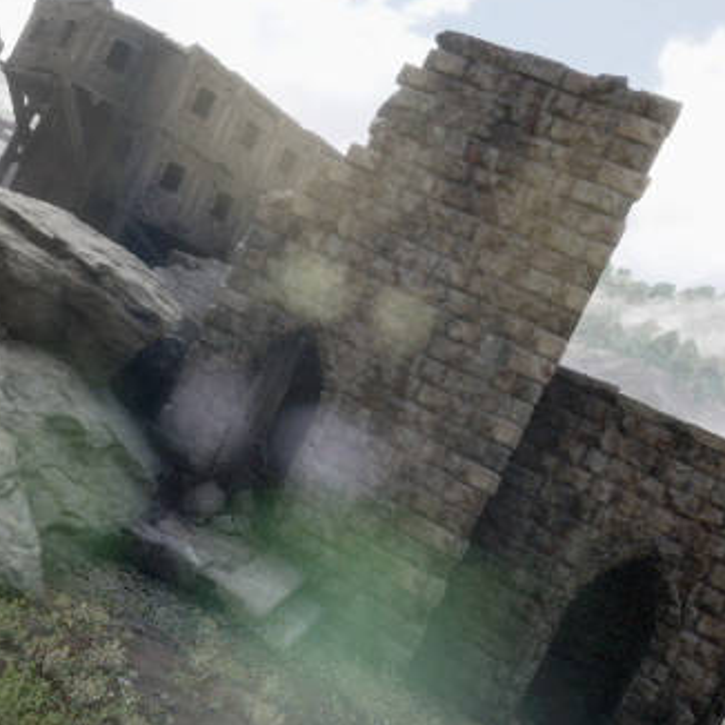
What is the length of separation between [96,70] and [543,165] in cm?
1728

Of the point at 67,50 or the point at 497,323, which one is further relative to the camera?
the point at 67,50

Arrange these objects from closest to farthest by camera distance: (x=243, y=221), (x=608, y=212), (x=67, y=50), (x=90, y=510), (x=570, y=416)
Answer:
1. (x=90, y=510)
2. (x=608, y=212)
3. (x=570, y=416)
4. (x=67, y=50)
5. (x=243, y=221)

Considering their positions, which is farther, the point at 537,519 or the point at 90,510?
the point at 537,519

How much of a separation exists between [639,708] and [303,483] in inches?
269

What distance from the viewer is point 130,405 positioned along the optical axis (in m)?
13.9

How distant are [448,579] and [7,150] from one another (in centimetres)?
2554

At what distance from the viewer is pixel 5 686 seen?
5723mm

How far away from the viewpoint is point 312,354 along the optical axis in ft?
60.9

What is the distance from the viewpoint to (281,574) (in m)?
11.8

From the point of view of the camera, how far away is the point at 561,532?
42.1 feet

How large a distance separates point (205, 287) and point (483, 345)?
10.3 metres

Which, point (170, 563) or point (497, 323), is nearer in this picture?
point (170, 563)

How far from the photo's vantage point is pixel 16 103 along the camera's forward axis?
84.6ft

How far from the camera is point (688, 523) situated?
40.9ft

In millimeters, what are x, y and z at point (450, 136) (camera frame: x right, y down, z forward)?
(1512, -3953, 12535)

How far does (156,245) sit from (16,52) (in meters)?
8.45

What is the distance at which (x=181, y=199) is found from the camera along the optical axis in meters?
24.4

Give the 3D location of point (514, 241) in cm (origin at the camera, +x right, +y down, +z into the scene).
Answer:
(255, -206, 1220)

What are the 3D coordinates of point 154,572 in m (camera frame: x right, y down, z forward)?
(-3.17, 3.18, 10.64)

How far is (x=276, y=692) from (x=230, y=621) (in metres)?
1.78

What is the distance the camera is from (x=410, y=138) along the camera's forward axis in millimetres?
12681

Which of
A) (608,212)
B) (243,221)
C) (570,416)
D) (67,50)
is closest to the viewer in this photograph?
(608,212)
